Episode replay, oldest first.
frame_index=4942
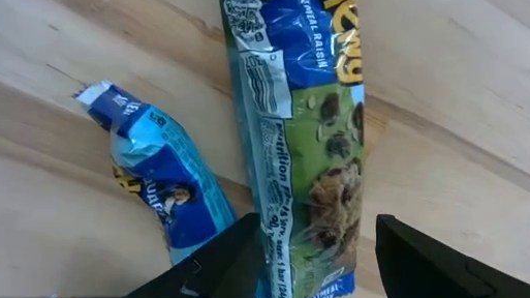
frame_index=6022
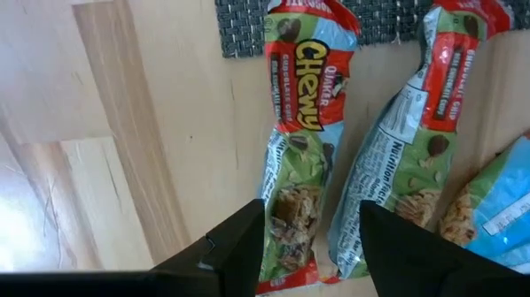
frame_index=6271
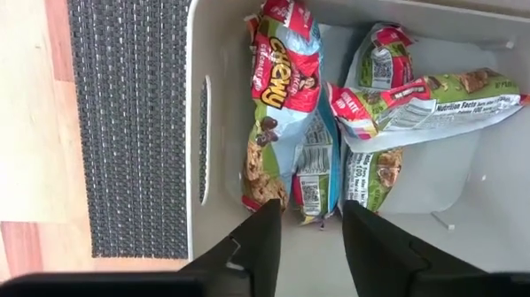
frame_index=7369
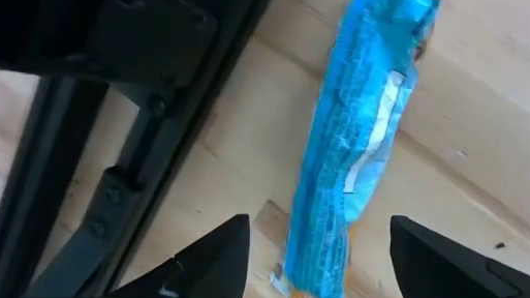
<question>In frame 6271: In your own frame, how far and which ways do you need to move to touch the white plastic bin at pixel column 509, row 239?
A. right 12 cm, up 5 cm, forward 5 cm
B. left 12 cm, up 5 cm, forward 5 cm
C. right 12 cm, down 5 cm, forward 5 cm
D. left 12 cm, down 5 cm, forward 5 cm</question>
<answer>C</answer>
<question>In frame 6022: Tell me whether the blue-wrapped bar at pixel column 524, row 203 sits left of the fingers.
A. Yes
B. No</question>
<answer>B</answer>
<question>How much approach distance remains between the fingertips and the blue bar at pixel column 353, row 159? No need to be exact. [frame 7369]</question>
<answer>1 cm</answer>
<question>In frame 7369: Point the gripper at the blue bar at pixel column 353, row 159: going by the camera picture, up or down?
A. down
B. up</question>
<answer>B</answer>
